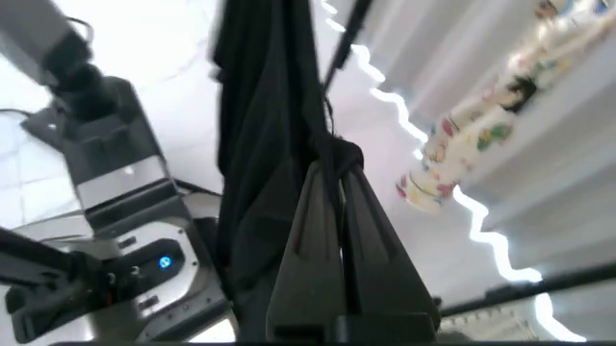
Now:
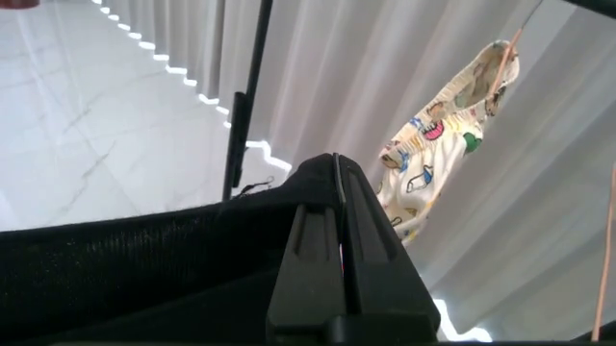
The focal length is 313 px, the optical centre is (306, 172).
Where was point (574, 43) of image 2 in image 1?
out of view
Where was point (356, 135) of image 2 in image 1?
[469, 50]
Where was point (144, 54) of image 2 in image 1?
out of view
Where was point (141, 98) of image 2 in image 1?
out of view
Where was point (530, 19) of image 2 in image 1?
out of view
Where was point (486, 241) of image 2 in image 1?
[581, 189]
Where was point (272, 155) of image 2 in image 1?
[369, 62]
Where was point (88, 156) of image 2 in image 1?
[202, 28]
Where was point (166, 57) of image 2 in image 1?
out of view
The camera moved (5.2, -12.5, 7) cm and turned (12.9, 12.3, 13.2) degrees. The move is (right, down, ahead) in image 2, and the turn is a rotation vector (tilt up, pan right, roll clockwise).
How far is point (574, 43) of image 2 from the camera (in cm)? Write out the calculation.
In image 1: out of view, so can't triangulate
Depth by eye ≈ 70.7 cm
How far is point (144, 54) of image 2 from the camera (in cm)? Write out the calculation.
In image 1: out of view, so can't triangulate
Depth by eye ≈ 208.5 cm
